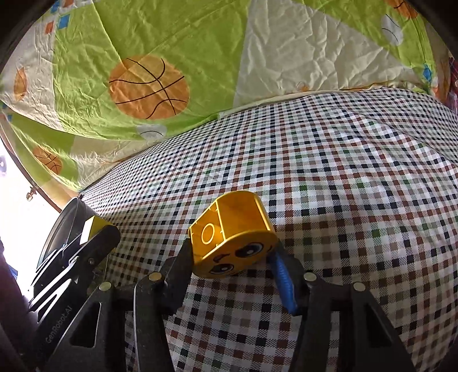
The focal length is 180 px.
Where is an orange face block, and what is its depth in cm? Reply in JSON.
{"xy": [234, 233], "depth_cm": 8.7}
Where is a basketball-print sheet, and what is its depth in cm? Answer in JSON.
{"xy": [102, 80], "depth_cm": 21.6}
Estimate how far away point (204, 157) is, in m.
0.25
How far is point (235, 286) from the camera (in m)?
0.12
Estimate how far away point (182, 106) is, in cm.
28.6
